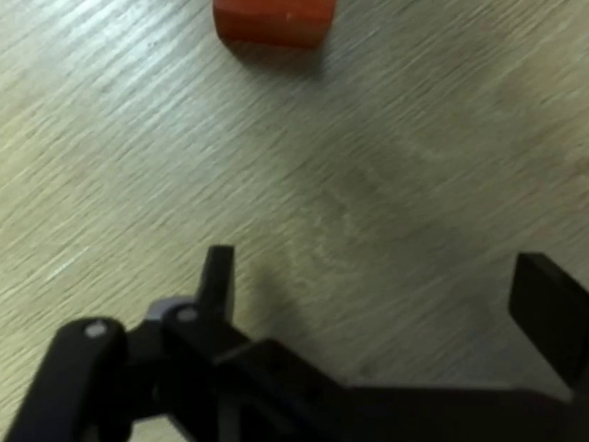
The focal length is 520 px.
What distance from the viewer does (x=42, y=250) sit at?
0.661 feet

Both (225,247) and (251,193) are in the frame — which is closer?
(225,247)

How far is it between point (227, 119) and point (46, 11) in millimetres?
79

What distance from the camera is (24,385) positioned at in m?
0.206

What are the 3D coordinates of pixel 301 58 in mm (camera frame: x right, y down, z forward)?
(3, -64, 204)

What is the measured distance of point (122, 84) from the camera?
19.8 centimetres

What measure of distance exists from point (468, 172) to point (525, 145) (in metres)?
0.025

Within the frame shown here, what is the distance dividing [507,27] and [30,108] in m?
0.189

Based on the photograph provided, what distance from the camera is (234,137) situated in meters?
0.205

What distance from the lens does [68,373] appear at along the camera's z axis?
0.093 metres

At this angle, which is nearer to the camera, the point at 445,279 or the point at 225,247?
the point at 225,247

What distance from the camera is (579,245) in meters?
0.222

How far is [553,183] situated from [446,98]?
56 millimetres

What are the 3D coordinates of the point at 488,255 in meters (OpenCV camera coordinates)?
(0.079, 0.014, 0.219)

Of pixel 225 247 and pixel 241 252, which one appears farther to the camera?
pixel 241 252

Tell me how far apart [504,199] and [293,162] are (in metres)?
0.087

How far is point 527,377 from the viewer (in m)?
0.225

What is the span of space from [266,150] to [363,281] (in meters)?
0.066

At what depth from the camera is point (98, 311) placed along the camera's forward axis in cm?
20.6

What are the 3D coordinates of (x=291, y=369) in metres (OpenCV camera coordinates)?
(-0.001, 0.026, 0.091)

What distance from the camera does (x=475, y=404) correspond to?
94 millimetres
